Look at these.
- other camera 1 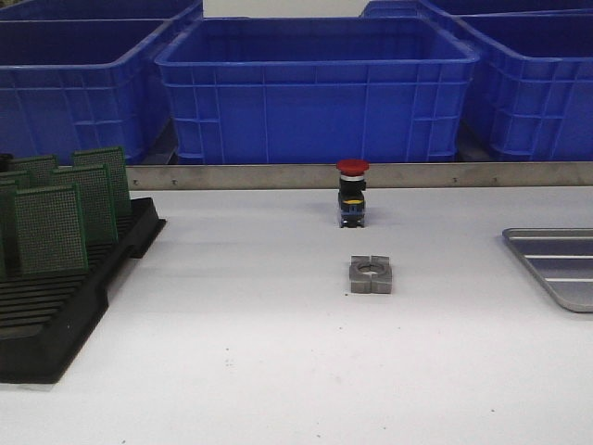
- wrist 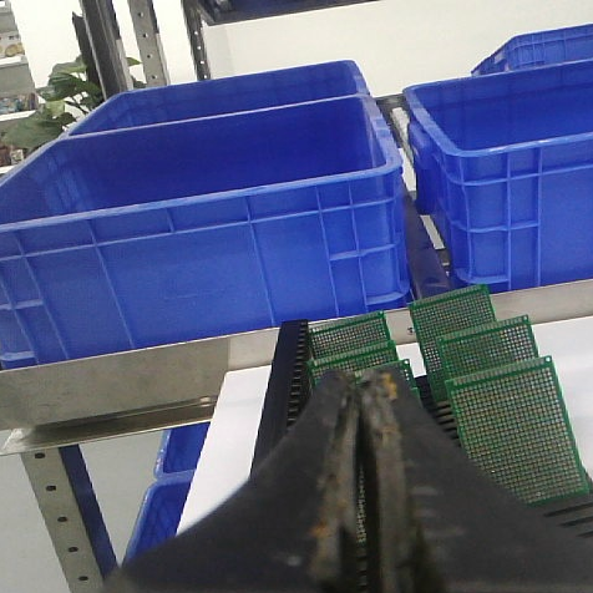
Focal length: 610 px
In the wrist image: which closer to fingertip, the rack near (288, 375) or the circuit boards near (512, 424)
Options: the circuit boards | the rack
the circuit boards
